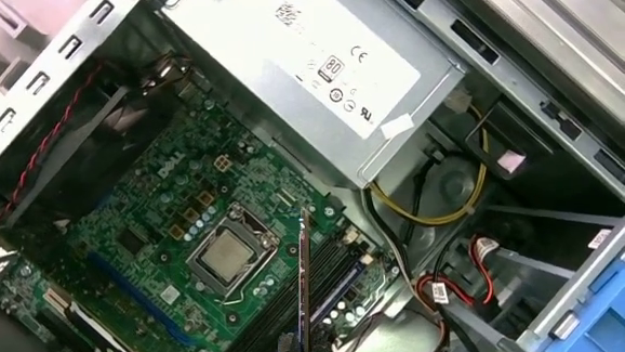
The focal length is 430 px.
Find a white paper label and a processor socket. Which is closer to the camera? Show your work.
White paper label: at (326, 49), depth ≈ 21.0 cm
Processor socket: at (239, 245), depth ≈ 34.6 cm
Comparison: 21.0 < 34.6
Closer: white paper label
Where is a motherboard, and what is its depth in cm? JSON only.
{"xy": [174, 279], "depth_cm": 35.2}
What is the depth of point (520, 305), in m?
0.356
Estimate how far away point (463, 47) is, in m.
0.200
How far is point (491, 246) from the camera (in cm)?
29.0
